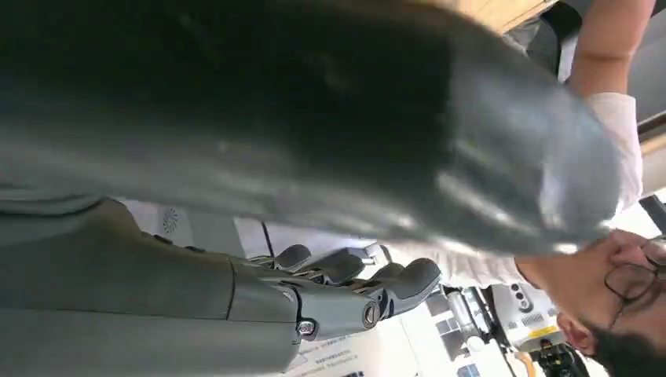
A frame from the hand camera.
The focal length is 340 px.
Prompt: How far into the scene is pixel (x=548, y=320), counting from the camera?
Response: About 1.482 m from the camera.

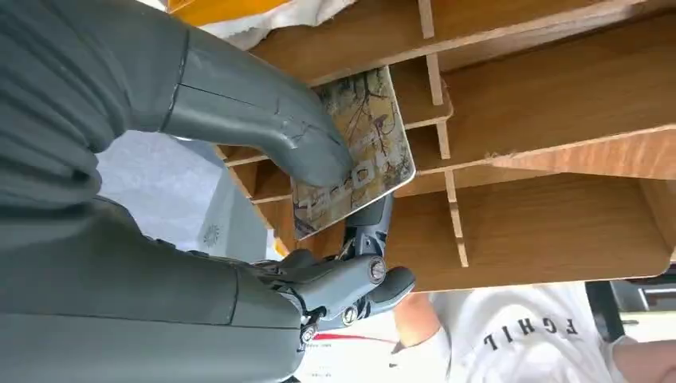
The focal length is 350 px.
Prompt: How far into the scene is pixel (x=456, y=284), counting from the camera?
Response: About 0.229 m from the camera.

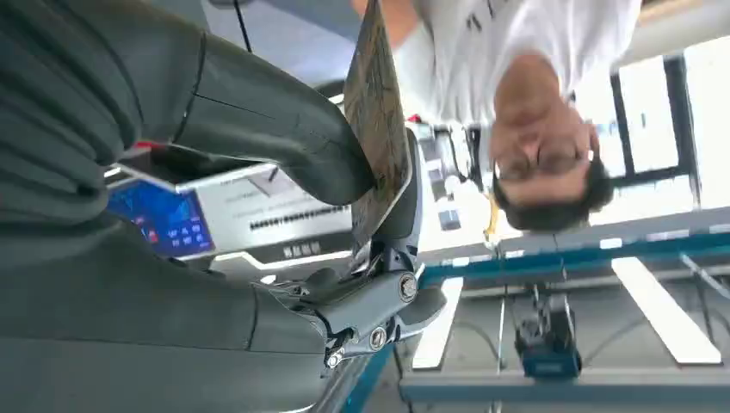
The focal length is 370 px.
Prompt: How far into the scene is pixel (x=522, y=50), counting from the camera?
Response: About 0.624 m from the camera.

